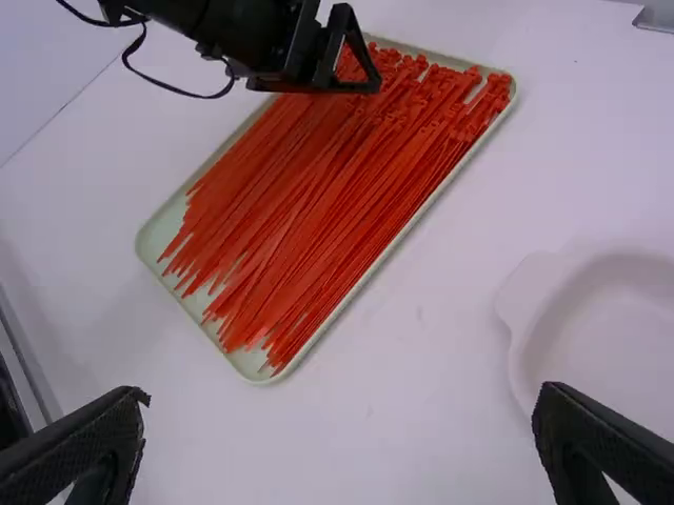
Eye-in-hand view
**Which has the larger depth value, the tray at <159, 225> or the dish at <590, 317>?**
tray

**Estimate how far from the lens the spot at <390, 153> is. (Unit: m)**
0.396

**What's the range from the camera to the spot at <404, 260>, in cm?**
35.3

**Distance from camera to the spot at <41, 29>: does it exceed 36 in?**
no

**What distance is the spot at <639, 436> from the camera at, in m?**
0.067

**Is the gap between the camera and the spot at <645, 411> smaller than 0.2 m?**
no

